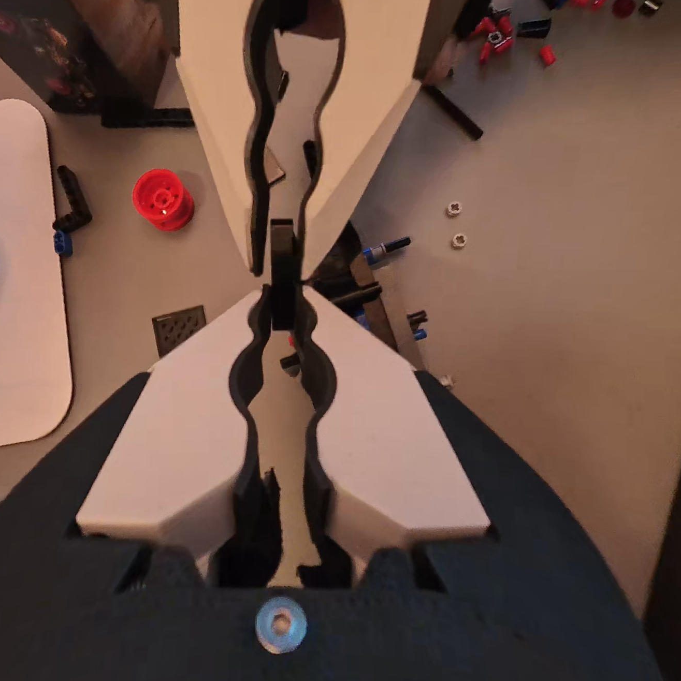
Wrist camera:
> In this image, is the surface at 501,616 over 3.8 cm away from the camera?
Yes
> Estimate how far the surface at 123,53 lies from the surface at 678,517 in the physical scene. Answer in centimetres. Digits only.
37.1
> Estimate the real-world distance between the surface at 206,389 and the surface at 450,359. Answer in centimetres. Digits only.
17.5
